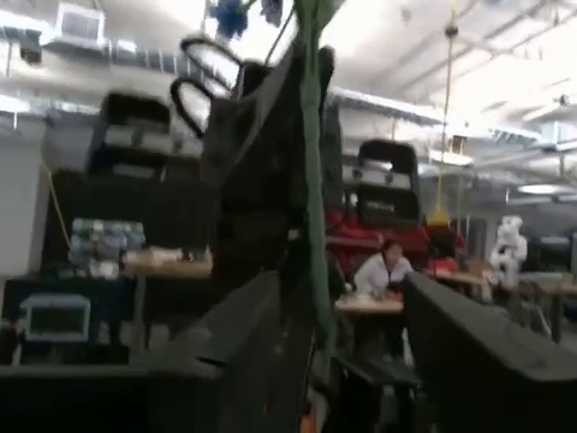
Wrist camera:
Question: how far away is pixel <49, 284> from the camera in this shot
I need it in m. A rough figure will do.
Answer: 2.16 m

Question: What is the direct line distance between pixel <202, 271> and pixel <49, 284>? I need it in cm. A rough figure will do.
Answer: 83 cm

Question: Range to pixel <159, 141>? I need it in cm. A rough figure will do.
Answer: 21 cm

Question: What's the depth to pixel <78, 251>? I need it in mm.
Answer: 2316 mm

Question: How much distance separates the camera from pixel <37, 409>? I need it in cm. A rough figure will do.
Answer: 4 cm

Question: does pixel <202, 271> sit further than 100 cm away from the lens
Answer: yep

